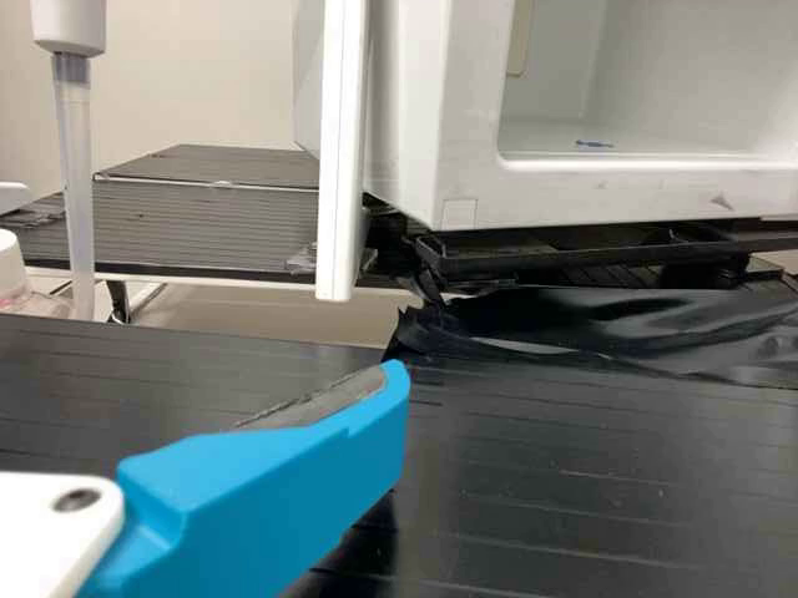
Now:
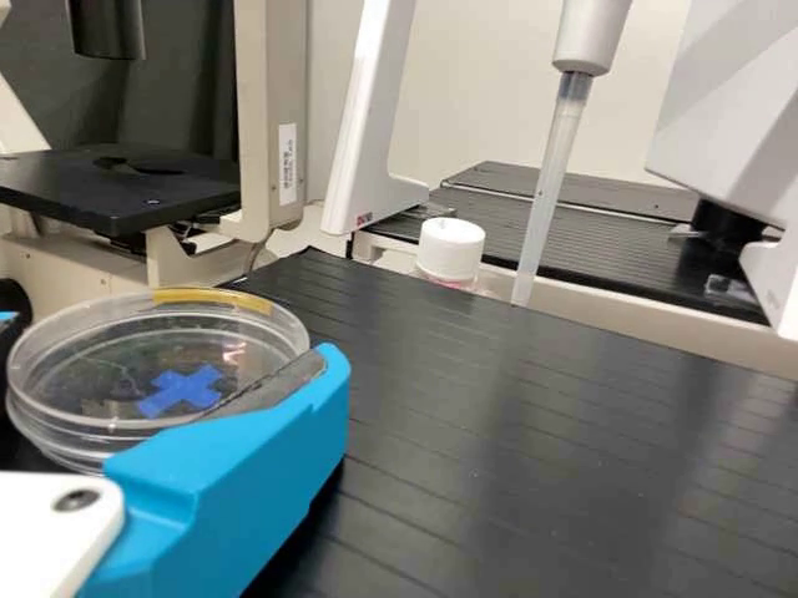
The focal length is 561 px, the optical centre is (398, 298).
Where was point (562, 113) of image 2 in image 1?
[65, 100]
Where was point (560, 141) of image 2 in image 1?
[73, 129]
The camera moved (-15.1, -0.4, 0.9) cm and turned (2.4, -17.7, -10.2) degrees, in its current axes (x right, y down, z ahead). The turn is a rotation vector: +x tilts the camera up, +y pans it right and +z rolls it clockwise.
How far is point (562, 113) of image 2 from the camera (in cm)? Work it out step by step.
Match in image 1: (65, 100)
Lens distortion: small
Without the rotation = (65, 100) rotated by (-2.4, 17.7, 10.2) degrees = (302, 111)
Parallax in x = 302 - 562 = -260 px
Pixels from centre = 302 - 398 = -96 px
Depth = (focal length × move right - pixels from centre × move ahead) / parallax = (561 × (-15.1) - (-96) × 0.9) / (-260) = (-8471.1 - (-86.4)) / (-260) = -8384.7 / (-260) = 32.2 cm
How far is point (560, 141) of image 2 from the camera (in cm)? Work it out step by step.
Match in image 1: (73, 129)
Lens distortion: small
Without the rotation = (73, 129) rotated by (-2.4, 17.7, 10.2) degrees = (304, 137)
Parallax in x = 304 - 560 = -256 px
Pixels from centre = 304 - 398 = -94 px
Depth = (focal length × move right - pixels from centre × move ahead) / parallax = (561 × (-15.1) - (-94) × 0.9) / (-256) = (-8471.1 - (-84.6)) / (-256) = -8386.5 / (-256) = 32.8 cm
